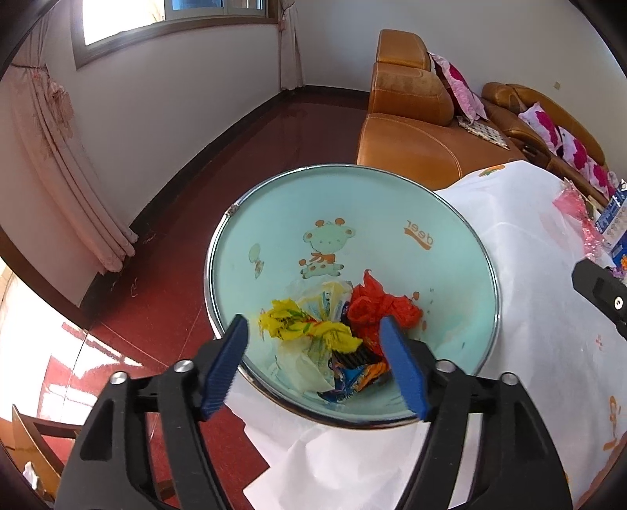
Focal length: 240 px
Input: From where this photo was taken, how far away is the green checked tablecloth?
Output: The camera can't see the green checked tablecloth from here.
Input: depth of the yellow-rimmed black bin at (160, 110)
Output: I don't see a yellow-rimmed black bin.
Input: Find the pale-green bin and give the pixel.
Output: (451, 220)
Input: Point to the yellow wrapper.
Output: (309, 328)
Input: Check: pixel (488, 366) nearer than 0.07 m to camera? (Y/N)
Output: N
